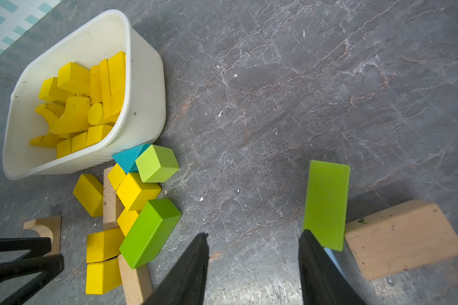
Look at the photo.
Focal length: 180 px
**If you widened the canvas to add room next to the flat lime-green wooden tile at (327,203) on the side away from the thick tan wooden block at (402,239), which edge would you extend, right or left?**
Left.

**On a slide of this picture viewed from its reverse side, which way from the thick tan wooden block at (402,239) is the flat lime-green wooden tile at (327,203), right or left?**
Right.

